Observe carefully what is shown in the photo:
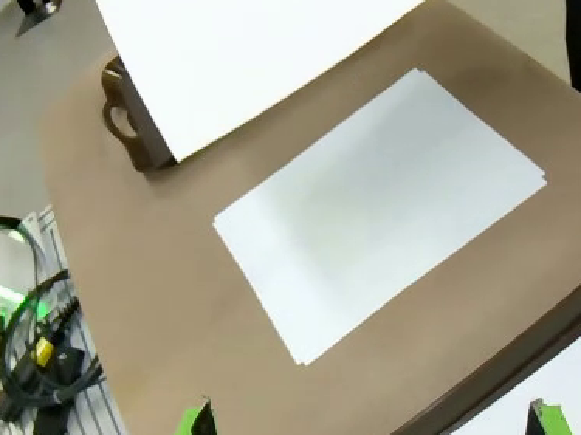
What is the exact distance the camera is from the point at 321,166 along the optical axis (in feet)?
2.002

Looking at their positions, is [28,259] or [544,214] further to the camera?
[28,259]

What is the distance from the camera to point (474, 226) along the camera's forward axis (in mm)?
505

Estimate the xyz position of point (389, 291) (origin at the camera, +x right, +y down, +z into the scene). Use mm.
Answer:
(91, 69, 507)

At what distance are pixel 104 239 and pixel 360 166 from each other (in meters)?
0.339

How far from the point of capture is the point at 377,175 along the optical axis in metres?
0.576

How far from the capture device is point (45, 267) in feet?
2.989

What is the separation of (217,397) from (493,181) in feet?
1.122

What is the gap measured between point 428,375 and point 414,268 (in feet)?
0.339

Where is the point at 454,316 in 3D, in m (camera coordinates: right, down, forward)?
(0.143, 0.087, 0.471)

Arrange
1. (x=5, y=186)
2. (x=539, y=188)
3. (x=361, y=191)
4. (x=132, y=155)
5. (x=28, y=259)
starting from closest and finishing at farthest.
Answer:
(x=539, y=188), (x=361, y=191), (x=132, y=155), (x=28, y=259), (x=5, y=186)

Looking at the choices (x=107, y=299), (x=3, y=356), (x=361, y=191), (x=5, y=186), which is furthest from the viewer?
(x=5, y=186)

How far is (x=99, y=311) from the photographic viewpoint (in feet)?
2.098

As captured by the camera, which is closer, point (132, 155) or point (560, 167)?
point (560, 167)

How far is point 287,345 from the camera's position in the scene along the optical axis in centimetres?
52.2

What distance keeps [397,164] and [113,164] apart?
406 millimetres

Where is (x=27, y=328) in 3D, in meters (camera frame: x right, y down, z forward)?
(-0.443, 0.176, 0.850)

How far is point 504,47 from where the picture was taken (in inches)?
23.55

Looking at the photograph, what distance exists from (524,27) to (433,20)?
4.315 feet

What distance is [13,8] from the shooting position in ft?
11.978

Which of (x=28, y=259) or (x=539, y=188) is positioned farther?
(x=28, y=259)

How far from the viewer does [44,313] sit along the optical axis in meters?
0.854

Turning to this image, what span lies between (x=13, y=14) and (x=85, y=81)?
11.172ft
